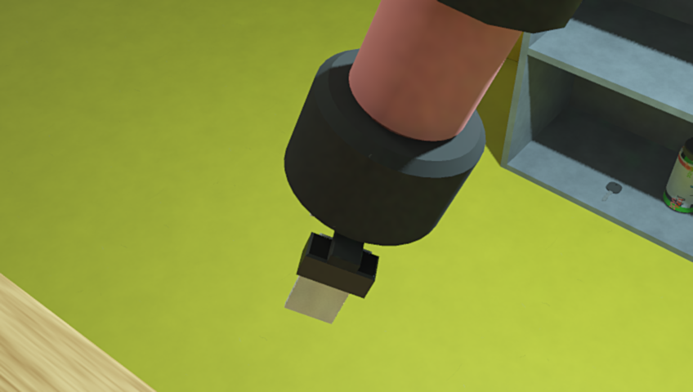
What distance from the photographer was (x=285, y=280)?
1331 millimetres

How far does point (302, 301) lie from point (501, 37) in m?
0.152

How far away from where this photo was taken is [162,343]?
124.1cm

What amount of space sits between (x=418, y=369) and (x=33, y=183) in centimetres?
83.4

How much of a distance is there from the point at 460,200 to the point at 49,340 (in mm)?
1075

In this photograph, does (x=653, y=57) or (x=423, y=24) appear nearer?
(x=423, y=24)

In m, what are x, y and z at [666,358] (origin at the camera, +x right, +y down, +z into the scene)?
(0.499, 0.254, 1.212)

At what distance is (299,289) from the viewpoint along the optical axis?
13.44 inches

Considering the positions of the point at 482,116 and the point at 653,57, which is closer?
the point at 653,57

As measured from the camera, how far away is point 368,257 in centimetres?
31.9

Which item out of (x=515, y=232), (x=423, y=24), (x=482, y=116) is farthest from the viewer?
(x=482, y=116)

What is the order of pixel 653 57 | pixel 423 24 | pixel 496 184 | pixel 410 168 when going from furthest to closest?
pixel 496 184
pixel 653 57
pixel 410 168
pixel 423 24

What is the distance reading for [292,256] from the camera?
136.9 centimetres

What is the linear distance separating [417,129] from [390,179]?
0.067ft

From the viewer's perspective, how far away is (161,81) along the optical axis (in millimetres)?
1745

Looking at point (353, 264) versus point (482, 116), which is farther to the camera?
point (482, 116)

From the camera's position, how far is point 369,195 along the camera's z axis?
29.0cm

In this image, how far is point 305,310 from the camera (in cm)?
35.1

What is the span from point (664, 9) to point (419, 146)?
1.272 metres

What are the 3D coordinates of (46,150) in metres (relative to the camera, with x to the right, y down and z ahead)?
(-0.608, -0.092, 1.579)

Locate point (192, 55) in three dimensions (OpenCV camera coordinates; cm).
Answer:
(-36.0, -32.7, 181.5)

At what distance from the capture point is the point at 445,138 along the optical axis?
28.9 centimetres

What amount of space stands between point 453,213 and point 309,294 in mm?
1120
